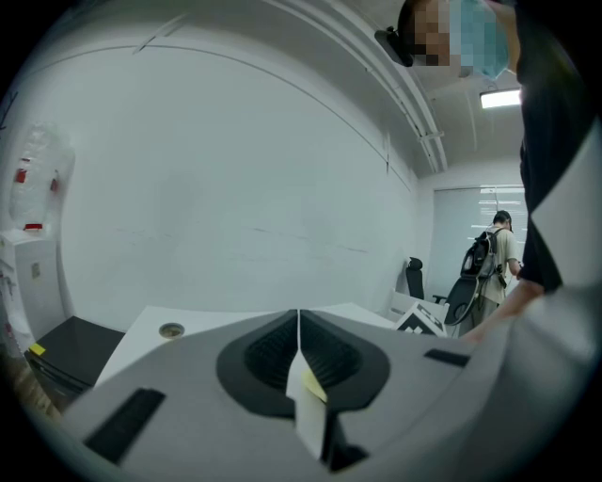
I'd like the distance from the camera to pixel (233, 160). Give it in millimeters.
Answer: about 611 millimeters
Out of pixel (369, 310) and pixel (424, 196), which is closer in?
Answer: pixel (369, 310)
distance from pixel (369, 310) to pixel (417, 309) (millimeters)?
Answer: about 1469 millimeters
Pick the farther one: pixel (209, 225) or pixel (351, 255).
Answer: pixel (351, 255)
